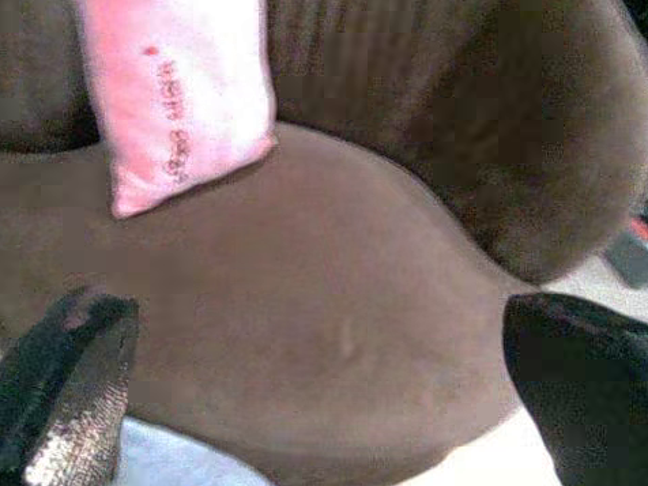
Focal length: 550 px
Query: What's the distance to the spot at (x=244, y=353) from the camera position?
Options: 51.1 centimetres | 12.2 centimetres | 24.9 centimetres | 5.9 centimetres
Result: 51.1 centimetres
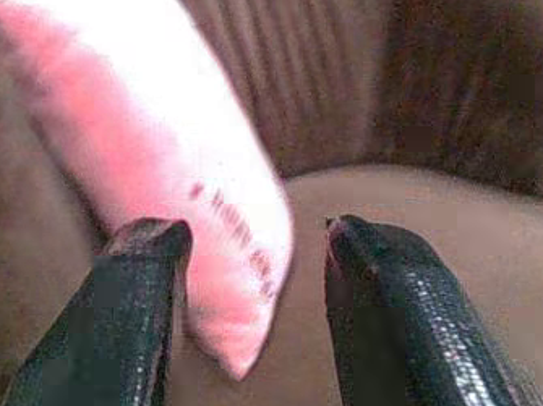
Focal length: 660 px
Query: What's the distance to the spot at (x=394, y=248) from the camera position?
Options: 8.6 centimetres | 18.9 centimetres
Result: 8.6 centimetres
